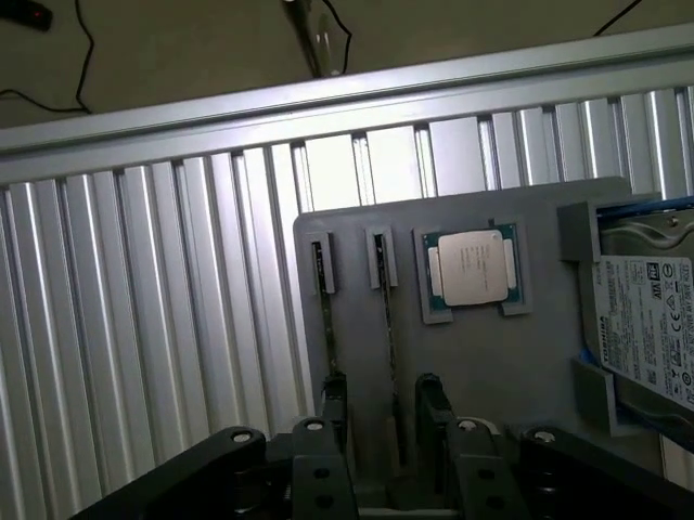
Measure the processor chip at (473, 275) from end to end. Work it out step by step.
True span: about 4.2 cm
Edges: (468, 231), (477, 303)
Span in the image = sqrt((477 - 468)^2 + (303 - 231)^2) = 73 px
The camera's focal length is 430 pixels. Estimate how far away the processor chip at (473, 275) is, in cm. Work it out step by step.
Distance from the camera = focal length * true span / span in the image = 430 * 4.2 / 73 = 24.7 cm
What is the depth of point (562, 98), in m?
0.26
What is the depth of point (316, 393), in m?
0.27
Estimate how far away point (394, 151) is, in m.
0.27
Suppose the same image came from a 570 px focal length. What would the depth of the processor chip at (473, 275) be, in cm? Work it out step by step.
Distance from the camera = focal length * true span / span in the image = 570 * 4.2 / 73 = 32.8 cm
